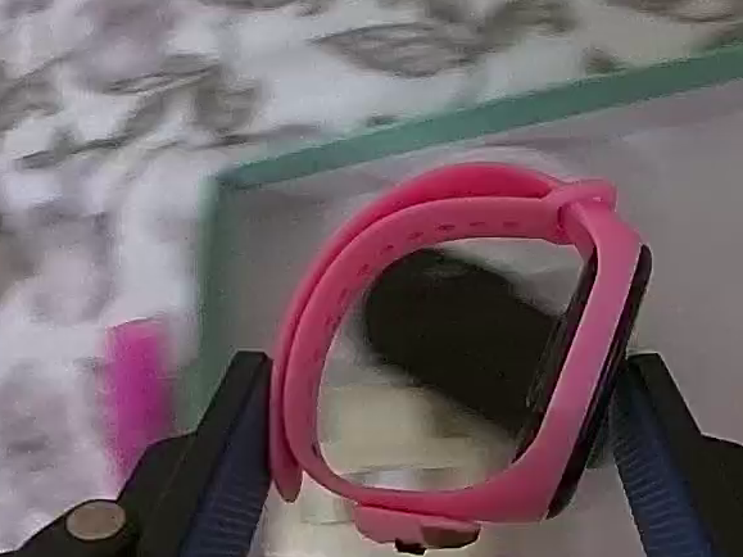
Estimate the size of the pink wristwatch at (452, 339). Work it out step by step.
True size: about 6.2 cm
Edge pixels: (382, 539), (514, 166)
Size in pixels = sqrt((514 - 382)^2 + (539 - 166)^2) = 396 px
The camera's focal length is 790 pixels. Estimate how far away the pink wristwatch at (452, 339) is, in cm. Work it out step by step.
Depth = focal length * true size / size in pixels = 790 * 6.2 / 396 = 12.4 cm
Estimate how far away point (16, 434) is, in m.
0.247
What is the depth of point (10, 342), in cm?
26.7
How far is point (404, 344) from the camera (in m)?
0.187
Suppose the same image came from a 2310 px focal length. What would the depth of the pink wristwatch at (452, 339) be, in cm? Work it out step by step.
Depth = focal length * true size / size in pixels = 2310 * 6.2 / 396 = 36.2 cm
